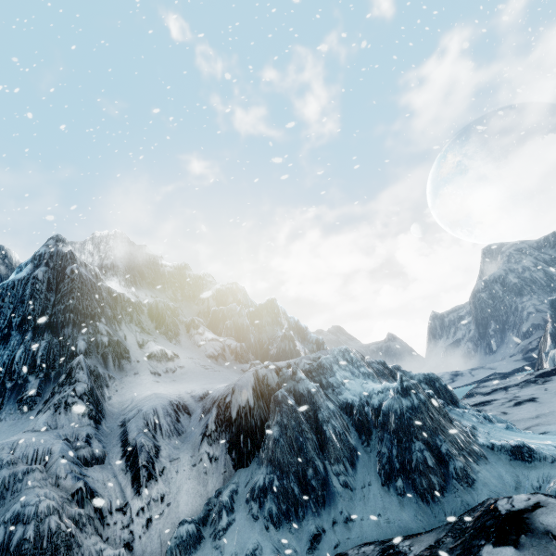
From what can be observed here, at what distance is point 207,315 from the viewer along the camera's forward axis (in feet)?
106

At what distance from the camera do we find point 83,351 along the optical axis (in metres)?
17.0

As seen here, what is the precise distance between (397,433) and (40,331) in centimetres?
1930

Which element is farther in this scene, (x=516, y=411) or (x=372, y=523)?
(x=516, y=411)

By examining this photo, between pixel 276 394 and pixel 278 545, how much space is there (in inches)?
154

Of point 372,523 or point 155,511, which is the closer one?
point 372,523

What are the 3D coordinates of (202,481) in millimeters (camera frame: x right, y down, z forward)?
(-2258, 6104, 8946)

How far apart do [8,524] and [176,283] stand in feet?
105

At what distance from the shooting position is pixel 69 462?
8.06m

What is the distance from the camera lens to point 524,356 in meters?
51.4

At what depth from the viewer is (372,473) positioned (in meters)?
7.98

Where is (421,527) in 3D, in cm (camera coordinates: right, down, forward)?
(313, 547, 644)

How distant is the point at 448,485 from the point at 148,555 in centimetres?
735

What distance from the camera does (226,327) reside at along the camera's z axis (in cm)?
2801

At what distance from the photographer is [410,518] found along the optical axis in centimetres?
670

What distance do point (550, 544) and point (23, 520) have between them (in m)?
9.08

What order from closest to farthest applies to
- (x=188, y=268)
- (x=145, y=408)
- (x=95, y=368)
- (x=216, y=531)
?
1. (x=216, y=531)
2. (x=145, y=408)
3. (x=95, y=368)
4. (x=188, y=268)

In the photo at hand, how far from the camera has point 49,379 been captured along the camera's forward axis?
1535 centimetres

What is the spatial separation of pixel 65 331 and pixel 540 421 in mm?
25219

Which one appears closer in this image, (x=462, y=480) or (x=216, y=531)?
(x=462, y=480)

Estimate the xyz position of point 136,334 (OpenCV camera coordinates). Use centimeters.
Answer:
(-1043, 418, 2211)

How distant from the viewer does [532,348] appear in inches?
2028

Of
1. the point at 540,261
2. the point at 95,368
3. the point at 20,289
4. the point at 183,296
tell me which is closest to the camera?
the point at 95,368
